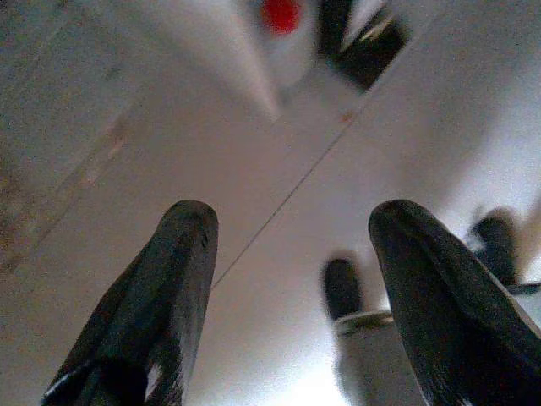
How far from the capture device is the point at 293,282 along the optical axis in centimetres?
63.3

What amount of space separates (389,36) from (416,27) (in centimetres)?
4.9

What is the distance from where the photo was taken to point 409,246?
8.0 centimetres

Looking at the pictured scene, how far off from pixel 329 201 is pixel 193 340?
55.9 centimetres

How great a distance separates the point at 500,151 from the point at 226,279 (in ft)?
1.75

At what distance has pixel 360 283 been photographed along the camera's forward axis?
617 mm

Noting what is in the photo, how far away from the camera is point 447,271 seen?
6.6cm

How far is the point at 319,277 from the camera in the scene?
628 millimetres

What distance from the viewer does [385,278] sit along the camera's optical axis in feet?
0.32

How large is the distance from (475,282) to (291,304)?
59.6cm

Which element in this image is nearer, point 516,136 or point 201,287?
point 201,287

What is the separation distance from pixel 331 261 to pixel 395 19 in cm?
43.7

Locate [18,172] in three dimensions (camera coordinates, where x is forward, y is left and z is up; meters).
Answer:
(0.723, 0.535, 0.065)

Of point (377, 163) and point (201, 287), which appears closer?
point (201, 287)

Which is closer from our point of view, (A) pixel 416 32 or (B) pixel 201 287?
(B) pixel 201 287

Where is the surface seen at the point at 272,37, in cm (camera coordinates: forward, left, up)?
(39.2, -0.1, 18.9)

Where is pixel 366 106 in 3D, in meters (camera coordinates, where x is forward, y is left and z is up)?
(0.606, -0.168, 0.171)

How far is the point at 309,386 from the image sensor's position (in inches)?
24.87

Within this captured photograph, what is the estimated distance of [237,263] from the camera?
0.65 m

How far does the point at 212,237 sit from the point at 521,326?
0.236ft

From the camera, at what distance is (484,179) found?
1.923 ft
